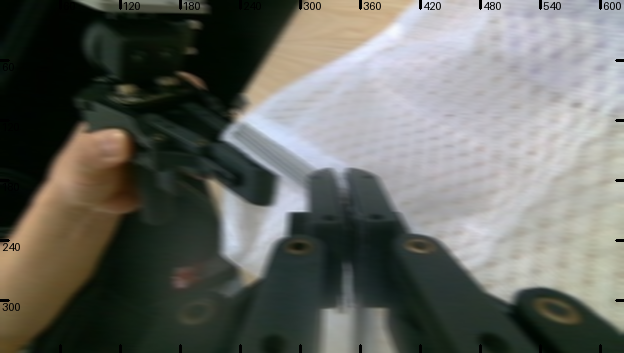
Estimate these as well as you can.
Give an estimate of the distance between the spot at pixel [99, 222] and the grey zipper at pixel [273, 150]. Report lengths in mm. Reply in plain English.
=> The real-world distance between the spot at pixel [99, 222] and the grey zipper at pixel [273, 150] is approximately 195 millimeters.
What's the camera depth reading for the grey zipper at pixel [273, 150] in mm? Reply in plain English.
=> From the viewpoint of this photo, the grey zipper at pixel [273, 150] is 155 millimeters away.
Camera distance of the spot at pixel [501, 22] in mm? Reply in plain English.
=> From the viewpoint of this photo, the spot at pixel [501, 22] is 155 millimeters away.
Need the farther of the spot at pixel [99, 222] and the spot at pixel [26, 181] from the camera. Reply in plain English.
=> Of the spot at pixel [99, 222] and the spot at pixel [26, 181], the more remote from the camera is the spot at pixel [26, 181].
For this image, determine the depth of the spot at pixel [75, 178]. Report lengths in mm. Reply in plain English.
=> The spot at pixel [75, 178] sits 200 millimeters from the camera.
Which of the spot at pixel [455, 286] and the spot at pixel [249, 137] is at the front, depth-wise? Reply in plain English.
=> Between the spot at pixel [455, 286] and the spot at pixel [249, 137], the one that comes first in depth is the spot at pixel [455, 286].
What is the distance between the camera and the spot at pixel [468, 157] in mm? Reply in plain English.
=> In camera coordinates, the spot at pixel [468, 157] has a depth of 157 millimeters.
